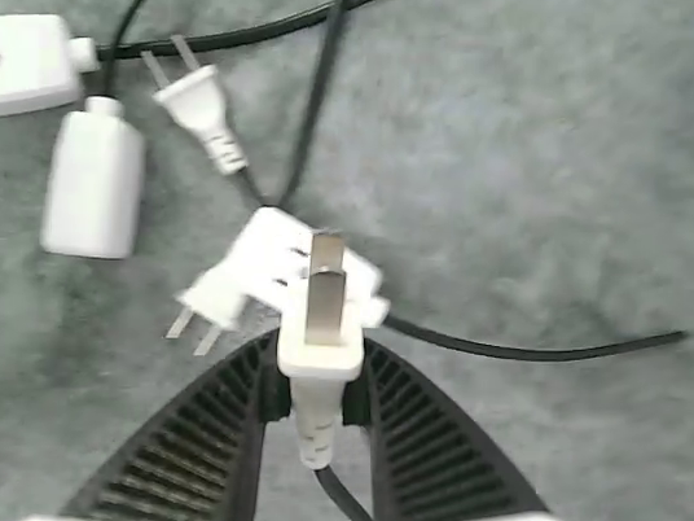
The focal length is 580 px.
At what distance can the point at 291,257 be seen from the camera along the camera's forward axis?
20.0cm

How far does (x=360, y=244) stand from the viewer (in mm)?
228

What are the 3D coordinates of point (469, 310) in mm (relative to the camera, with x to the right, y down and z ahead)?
(48, 20, 229)

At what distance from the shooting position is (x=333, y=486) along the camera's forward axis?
232 millimetres

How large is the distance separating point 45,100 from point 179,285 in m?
0.082

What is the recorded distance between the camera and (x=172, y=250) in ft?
0.748

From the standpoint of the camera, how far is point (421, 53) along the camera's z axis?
0.741 feet

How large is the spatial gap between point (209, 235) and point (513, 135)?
0.125 meters

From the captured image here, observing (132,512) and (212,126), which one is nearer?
(132,512)

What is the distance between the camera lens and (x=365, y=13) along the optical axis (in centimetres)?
22.6

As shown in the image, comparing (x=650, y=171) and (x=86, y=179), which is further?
(x=650, y=171)

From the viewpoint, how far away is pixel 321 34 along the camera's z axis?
22.6 cm

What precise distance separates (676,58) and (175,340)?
0.225 m

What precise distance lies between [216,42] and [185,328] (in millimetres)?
110

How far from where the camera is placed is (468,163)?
227 millimetres

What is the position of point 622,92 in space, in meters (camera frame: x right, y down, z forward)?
(0.108, -0.066, 0.227)

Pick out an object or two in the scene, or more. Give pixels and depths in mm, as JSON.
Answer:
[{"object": "white block", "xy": [276, 266], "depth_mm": 199}, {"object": "loose plug", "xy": [205, 119], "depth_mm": 217}, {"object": "boxy white outlet socket", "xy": [1, 65], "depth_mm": 205}, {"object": "white two-prong plug", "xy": [313, 331], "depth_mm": 120}]
